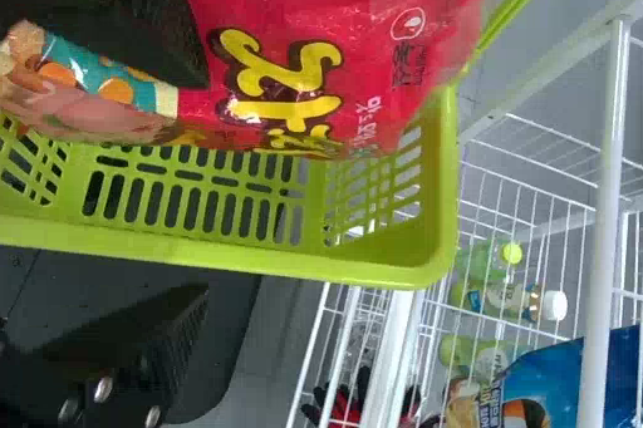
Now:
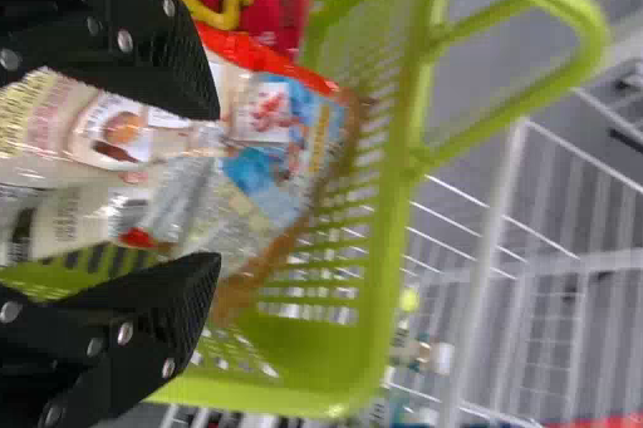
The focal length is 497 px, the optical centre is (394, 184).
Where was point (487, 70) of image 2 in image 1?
[550, 32]
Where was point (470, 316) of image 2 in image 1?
[608, 215]
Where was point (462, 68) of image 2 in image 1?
[524, 34]
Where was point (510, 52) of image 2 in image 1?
[570, 10]
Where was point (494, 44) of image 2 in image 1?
[553, 5]
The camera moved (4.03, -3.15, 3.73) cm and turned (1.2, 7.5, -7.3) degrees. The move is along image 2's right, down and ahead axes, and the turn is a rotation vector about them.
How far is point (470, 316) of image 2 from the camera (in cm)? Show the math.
Same point in image 1: (608, 215)
Lens distortion: small
With the camera's turn undone = (608, 215) rotated by (-1.2, -7.5, 7.3) degrees = (529, 246)
Parallax in y = 246 − 316 = -70 px
Pixels from centre = 246 − 184 = 62 px
Depth = (focal length × move down − pixels from centre × move ahead) ÷ parallax = (497 × (-3.15) − 62 × 3.73) ÷ (-70) = (-1565.55 − 231.26) ÷ (-70) = -1796.81 ÷ (-70) = 25.7 cm
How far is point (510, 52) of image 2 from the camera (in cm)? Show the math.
Same point in image 1: (570, 10)
Lens distortion: small
With the camera's turn undone = (570, 10) rotated by (-1.2, -7.5, 7.3) degrees = (518, 47)
Parallax in x = 518 − 510 = 8 px, too small to triangulate
Estimated depth ≈ 172.2 cm
